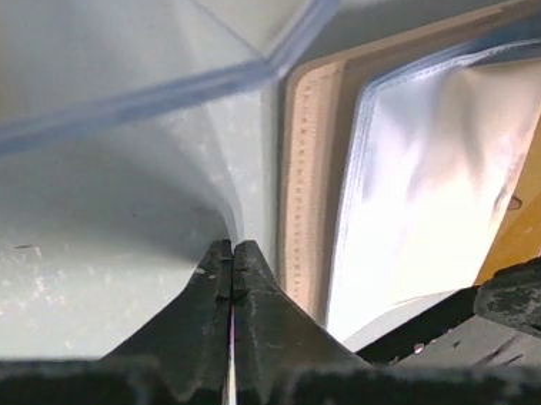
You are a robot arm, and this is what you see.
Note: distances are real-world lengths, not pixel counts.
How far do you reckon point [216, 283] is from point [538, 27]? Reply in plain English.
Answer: Roughly 11.2 cm.
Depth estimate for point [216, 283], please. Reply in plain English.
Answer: The camera is 11.2 cm from point [216, 283].
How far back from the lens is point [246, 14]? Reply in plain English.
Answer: Point [246, 14] sits about 11.4 cm away.
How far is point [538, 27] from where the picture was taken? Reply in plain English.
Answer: I'd estimate 16.2 cm.
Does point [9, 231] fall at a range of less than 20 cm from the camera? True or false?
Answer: True.
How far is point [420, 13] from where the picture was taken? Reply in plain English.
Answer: It's about 13.8 cm away.
